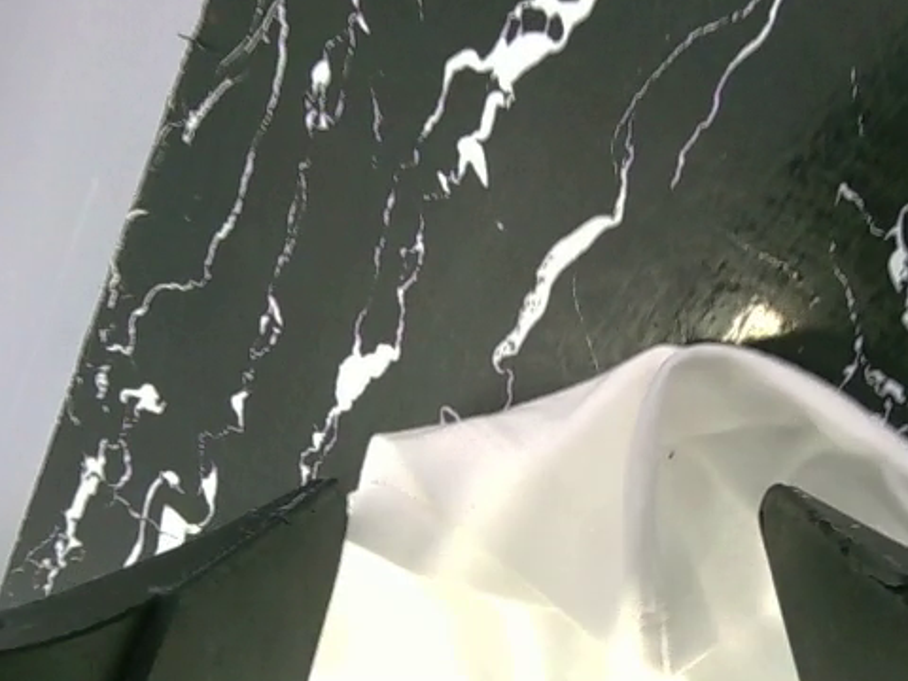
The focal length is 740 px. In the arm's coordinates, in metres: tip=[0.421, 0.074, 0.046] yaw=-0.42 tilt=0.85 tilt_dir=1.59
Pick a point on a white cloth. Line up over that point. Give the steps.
White cloth: at (553, 672)
Spot straight below the gripper: (594, 485)
Error right in the image ~ -0.013 m
Error up in the image ~ -0.050 m
Image right, in the arm's axes = (cos(yaw), sin(yaw)) = (cos(-0.42), sin(-0.42)) = (0.913, -0.408)
Image up, in the arm's axes = (-sin(yaw), cos(yaw)) = (0.408, 0.913)
Move = error right * image right + error up * image up = -0.013 * (0.913, -0.408) + (-0.050) * (0.408, 0.913) = (-0.032, -0.040) m
Goal = tip + move = (0.421, 0.074) + (-0.032, -0.040) = (0.389, 0.034) m
Length of the move = sqrt((-0.032)**2 + (-0.040)**2) = 0.051 m
Lined up before the move (within 0.02 m)? 0.051 >= 0.02, so no
